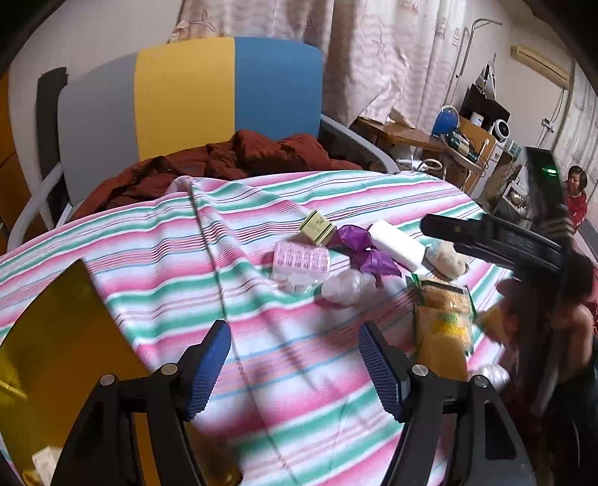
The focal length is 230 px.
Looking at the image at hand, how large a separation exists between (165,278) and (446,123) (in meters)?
2.096

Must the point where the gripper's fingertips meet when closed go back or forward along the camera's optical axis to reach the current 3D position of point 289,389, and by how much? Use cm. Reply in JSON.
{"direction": "forward", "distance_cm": 5.5}

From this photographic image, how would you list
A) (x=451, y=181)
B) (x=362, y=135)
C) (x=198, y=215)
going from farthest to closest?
1. (x=451, y=181)
2. (x=362, y=135)
3. (x=198, y=215)

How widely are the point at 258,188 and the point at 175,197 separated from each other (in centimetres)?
14.8

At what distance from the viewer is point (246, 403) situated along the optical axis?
17.1 cm

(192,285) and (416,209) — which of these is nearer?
(192,285)

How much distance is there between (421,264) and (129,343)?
0.414 m

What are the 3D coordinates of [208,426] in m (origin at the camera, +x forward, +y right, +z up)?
(0.150, -0.073, -0.143)

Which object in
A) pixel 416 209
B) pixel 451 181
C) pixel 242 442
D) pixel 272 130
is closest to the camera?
pixel 242 442

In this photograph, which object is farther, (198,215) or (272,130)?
(272,130)

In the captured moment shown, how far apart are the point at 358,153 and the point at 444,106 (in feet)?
4.576

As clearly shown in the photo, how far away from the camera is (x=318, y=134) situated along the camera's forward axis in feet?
3.011

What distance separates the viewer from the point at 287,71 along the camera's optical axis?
682 mm

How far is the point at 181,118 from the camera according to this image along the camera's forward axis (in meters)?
0.638

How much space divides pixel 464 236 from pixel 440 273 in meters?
0.231

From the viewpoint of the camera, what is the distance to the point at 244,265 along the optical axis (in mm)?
255

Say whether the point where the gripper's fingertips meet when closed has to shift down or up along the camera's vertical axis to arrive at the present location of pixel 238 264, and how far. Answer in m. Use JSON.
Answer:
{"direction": "up", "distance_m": 0.031}

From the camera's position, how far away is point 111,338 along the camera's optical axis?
18.2 centimetres

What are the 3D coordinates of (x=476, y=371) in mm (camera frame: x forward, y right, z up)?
(206, 243, -146)

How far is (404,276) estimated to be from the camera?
0.307 m

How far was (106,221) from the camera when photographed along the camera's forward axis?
0.293 metres

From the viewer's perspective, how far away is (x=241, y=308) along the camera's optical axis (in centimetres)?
23.2

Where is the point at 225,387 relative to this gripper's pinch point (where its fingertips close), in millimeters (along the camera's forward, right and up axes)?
(47, -60, -78)

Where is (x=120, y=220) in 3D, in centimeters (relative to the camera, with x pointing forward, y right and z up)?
(30.0, -28.9, 6.8)

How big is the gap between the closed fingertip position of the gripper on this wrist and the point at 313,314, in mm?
121

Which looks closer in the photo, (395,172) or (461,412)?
(461,412)

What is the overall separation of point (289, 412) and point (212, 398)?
0.227 ft
